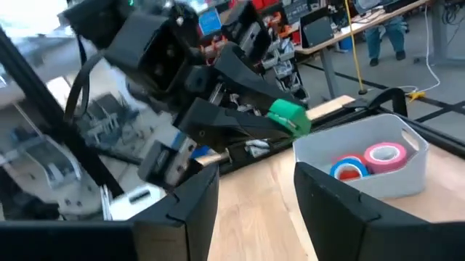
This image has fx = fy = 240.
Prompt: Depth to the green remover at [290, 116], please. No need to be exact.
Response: 15 cm

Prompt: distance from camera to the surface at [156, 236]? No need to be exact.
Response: 4 cm

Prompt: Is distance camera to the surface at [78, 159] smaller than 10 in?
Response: no

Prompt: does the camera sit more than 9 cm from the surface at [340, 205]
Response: no

